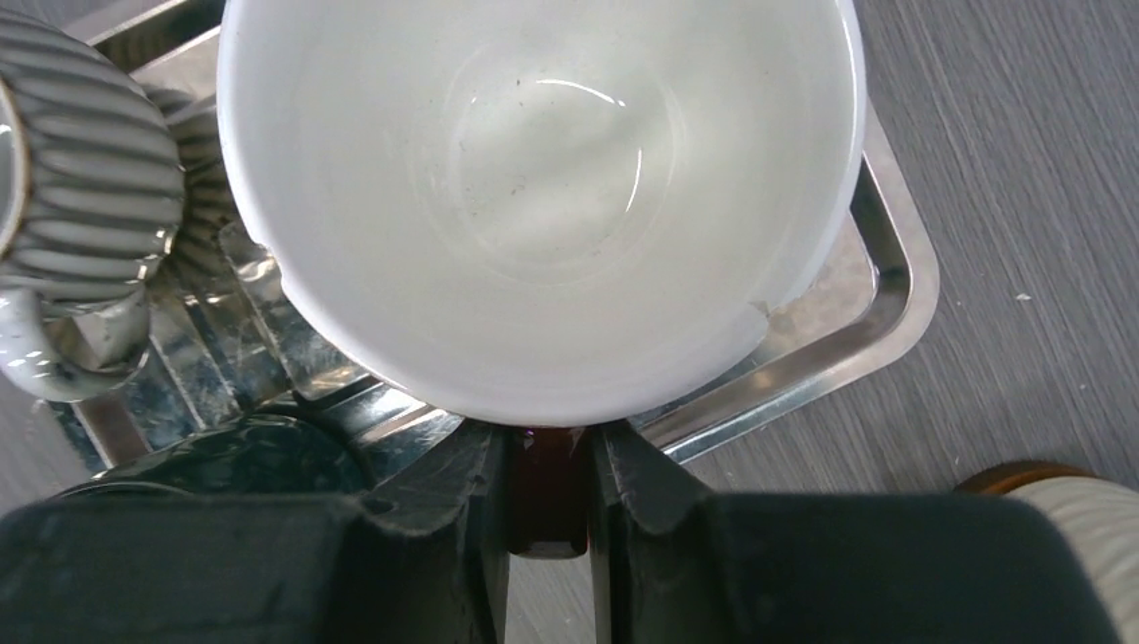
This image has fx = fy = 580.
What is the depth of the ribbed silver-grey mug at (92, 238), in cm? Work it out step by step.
True span ≈ 10.9 cm
Opposite edges: (92, 48), (92, 396)
Apparent span = 396 - 48 = 348 px
Distance = focal length · true span / apparent span = 580 · 10.9 / 348 = 18.2 cm
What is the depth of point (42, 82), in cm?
16.0
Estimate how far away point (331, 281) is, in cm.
10.3
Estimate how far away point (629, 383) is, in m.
0.106
